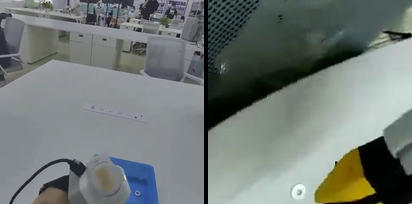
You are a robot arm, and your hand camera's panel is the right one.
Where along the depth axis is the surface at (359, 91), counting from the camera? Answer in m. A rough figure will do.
About 0.26 m.
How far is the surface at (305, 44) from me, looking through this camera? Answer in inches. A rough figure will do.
I'd say 9 in.
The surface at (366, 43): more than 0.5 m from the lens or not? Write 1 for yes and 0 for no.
0
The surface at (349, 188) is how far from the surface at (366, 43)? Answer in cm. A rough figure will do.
21 cm
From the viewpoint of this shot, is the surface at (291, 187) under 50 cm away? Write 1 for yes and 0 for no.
1
